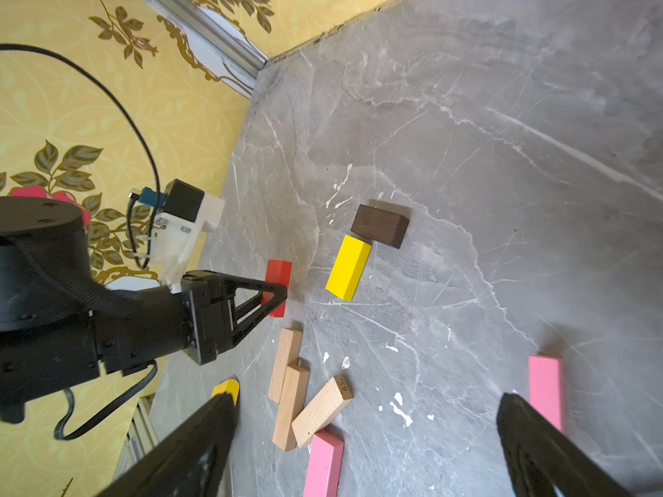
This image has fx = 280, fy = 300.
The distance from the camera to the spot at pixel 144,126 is 22.1 in.
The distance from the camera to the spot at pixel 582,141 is 7.2 in.
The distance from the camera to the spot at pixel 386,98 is 13.2 in.
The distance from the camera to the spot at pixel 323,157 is 15.5 in.
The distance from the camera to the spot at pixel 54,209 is 7.2 in.
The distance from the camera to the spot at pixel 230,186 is 23.1 in.
